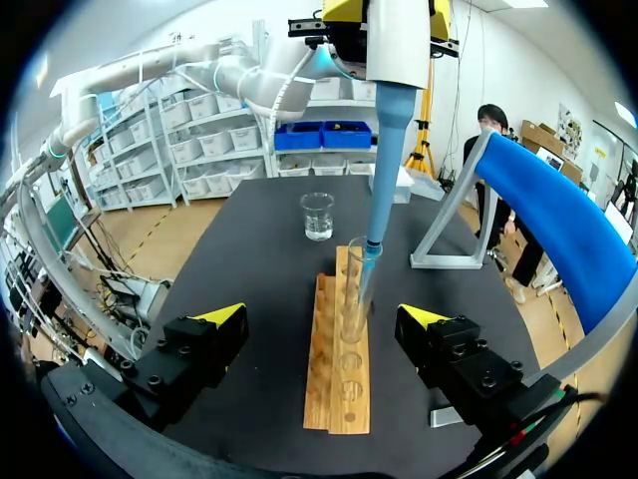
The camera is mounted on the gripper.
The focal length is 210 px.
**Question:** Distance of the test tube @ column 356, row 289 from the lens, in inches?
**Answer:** 5.5 inches

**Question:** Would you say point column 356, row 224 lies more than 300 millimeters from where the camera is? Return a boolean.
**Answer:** true

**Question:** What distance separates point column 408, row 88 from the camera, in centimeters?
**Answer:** 6.2 centimeters

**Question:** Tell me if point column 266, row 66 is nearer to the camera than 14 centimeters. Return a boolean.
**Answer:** false

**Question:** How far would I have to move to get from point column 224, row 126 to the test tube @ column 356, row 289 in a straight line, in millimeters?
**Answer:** 2528 millimeters

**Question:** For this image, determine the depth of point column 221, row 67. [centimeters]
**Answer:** 30.7 centimeters

